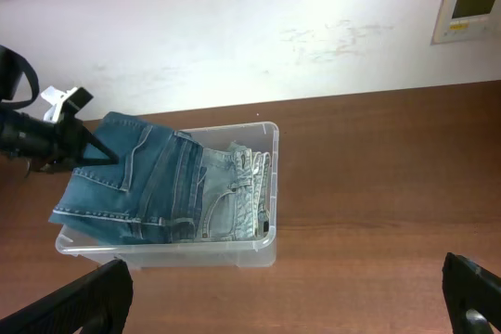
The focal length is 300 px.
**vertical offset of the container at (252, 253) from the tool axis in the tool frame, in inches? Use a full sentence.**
The gripper's vertical error to the container at (252, 253), expressed in its own frame, is 10.7 in down.

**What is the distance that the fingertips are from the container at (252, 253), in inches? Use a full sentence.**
Measured at the fingertips, my distance to the container at (252, 253) is 16.8 in.

